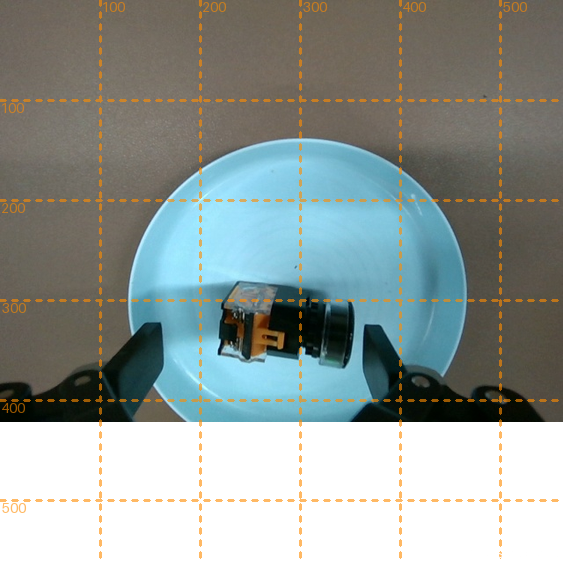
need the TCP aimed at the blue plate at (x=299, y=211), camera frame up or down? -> Looks like up.
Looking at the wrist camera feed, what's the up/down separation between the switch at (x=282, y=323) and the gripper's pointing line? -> A correction of 0.8 cm up.
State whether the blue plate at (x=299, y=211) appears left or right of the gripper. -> That's right.
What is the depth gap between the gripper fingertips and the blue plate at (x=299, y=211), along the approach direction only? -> Roughly 3.5 cm.
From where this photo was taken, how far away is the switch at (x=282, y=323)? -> Maybe 16.8 cm.
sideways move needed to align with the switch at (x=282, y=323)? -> 0.9 cm to the right.
